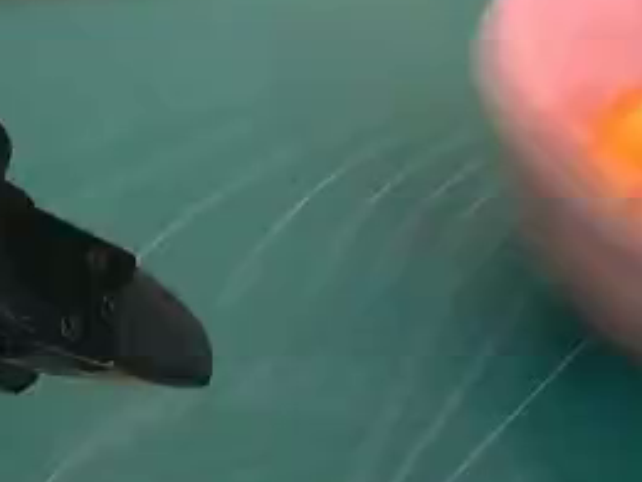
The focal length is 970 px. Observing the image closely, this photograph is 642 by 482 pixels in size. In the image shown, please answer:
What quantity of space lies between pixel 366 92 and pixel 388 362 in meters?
0.147

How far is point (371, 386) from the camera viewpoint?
0.341 metres

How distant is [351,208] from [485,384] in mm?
91

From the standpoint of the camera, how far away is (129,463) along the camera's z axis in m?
0.316

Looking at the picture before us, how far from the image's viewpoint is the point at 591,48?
36.9 cm

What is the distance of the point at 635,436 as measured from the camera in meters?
0.334

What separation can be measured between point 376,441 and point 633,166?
125mm

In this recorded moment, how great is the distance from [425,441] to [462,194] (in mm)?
116

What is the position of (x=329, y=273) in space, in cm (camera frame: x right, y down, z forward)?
(0.3, 1.2, 37.3)

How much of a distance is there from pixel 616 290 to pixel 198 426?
0.138m

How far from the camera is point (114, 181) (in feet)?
1.312

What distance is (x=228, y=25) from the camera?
47.8 cm

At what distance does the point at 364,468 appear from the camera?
32.0 cm

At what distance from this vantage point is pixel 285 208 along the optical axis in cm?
39.4

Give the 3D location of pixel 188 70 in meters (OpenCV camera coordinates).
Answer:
(-0.063, -0.081, 0.451)

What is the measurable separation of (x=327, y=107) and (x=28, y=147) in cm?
13.4

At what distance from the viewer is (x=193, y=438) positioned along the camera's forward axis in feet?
1.062

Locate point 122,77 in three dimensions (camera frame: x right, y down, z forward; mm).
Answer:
(-94, -77, 446)
